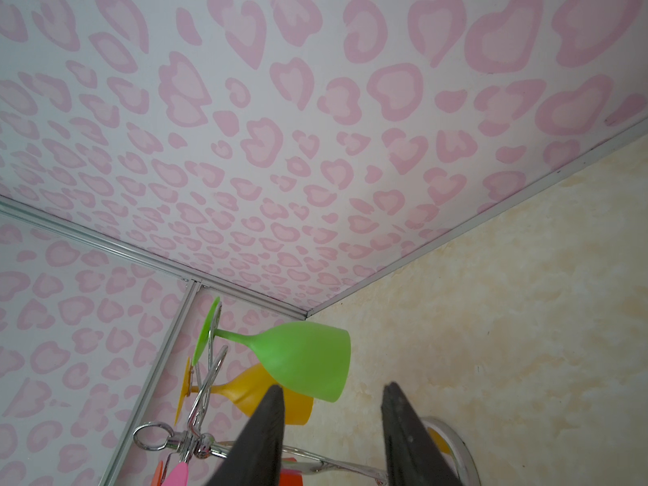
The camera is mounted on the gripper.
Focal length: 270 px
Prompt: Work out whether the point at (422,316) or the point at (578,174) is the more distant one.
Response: the point at (422,316)

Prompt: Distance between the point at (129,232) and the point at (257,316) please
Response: approx. 459 mm

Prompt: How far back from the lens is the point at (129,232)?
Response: approx. 793 mm

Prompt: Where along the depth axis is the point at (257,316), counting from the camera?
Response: approx. 974 mm

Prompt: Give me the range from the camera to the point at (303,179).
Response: approx. 510 mm

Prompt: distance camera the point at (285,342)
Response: approx. 315 mm

